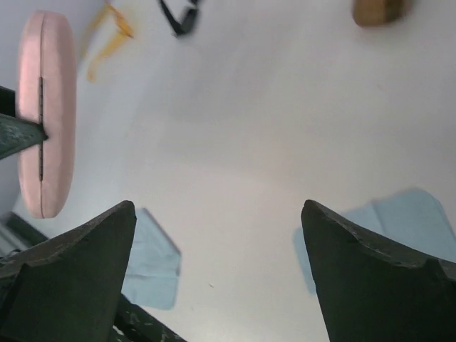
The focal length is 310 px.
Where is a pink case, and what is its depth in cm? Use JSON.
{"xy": [46, 55], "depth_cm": 20.0}
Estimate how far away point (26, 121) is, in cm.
20.5
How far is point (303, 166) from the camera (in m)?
0.34
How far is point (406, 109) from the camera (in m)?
0.30
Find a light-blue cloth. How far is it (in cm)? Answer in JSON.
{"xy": [149, 290], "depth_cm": 40.5}
